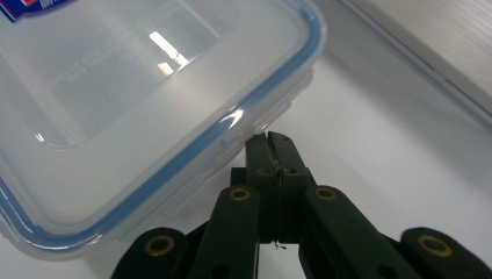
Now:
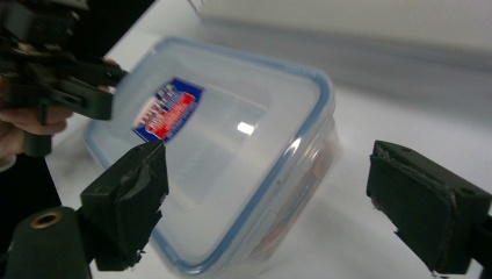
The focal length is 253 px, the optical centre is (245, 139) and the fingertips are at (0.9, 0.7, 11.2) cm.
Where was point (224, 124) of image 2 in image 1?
[149, 30]
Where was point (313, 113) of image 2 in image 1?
[293, 62]
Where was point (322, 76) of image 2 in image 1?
[315, 14]
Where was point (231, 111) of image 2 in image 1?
[162, 13]
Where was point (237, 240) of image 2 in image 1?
[140, 209]
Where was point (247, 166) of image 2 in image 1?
[176, 108]
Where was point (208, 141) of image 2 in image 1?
[117, 44]
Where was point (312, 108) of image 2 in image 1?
[292, 54]
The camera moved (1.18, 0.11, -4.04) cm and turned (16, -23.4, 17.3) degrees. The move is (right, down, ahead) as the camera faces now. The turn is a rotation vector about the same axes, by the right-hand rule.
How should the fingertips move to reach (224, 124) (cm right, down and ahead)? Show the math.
Same point in image 1: (149, 30)
Lens distortion: small
Without the rotation = (149, 30) rotated by (-16, 23.4, -17.3) degrees = (244, 125)
Disparity in x = 244 − 224 = 20 px
Pixels from centre = 244 − 245 = -1 px
Depth = (focal length × move right − pixels from centre × move ahead) ÷ disparity = (253 × 1.18 − (-1) × (-4.04)) ÷ 20 = (298.54 − 4.04) ÷ 20 = 294.5 ÷ 20 = 14.7 cm
Right of the camera = (x − centre x) × depth ÷ focal length = (224 − 245) × 14.7 ÷ 253 = -1.2 cm
Down from the camera = (y − centre y) × depth ÷ focal length = (124 − 139) × 14.7 ÷ 253 = -0.9 cm
From the fingertips = (right, down, depth) − fingertips = (-1.2, -0.9, 14.7) − (0.9, 0.7, 11.2) = (-2.1, -1.6, 3.5) cm
Between the fingers? no
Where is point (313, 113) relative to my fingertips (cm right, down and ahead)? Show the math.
Same point in image 1: (293, 62)
Lens distortion: small
Without the rotation = (293, 62) rotated by (-16, 23.4, -17.3) degrees = (390, 100)
Disparity in x = 390 − 313 = 77 px
Pixels from centre = 390 − 245 = 145 px
Depth = (focal length × move right − pixels from centre × move ahead) ÷ disparity = (253 × 1.18 − 145 × (-4.04)) ÷ 77 = (298.54 − (-585.8)) ÷ 77 = 884.34 ÷ 77 = 11.5 cm
Right of the camera = (x − centre x) × depth ÷ focal length = (313 − 245) × 11.5 ÷ 253 = 3.1 cm
Down from the camera = (y − centre y) × depth ÷ focal length = (113 − 139) × 11.5 ÷ 253 = -1.2 cm
From the fingertips = (right, down, depth) − fingertips = (3.1, -1.2, 11.5) − (0.9, 0.7, 11.2) = (2.2, -1.9, 0.3) cm
Between the fingers? maybe
